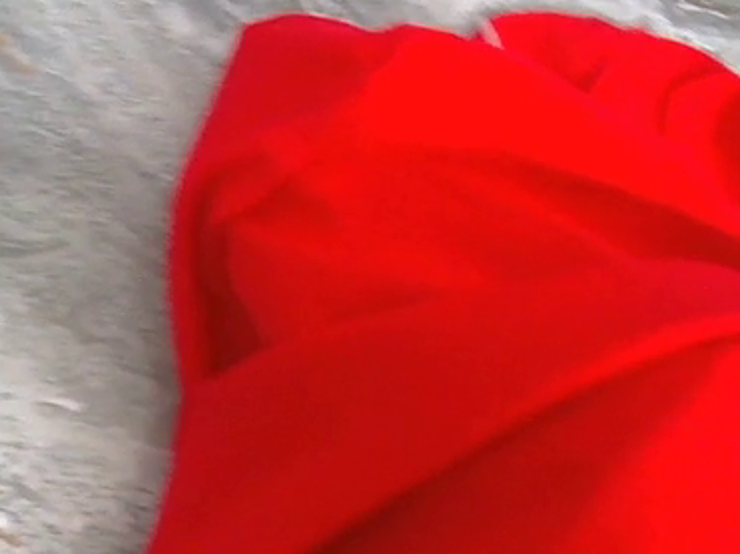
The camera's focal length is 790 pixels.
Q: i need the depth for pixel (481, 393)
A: Approximately 0.128 m.
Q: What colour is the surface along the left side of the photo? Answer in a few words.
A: Mottled grey and white
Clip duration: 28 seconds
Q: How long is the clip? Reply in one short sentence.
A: The clip is 28 seconds long.
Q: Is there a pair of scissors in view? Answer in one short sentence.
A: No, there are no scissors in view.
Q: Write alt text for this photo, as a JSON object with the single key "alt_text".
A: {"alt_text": "Close-up of bright red folded fabric lying on a mottled grey and white surface."}
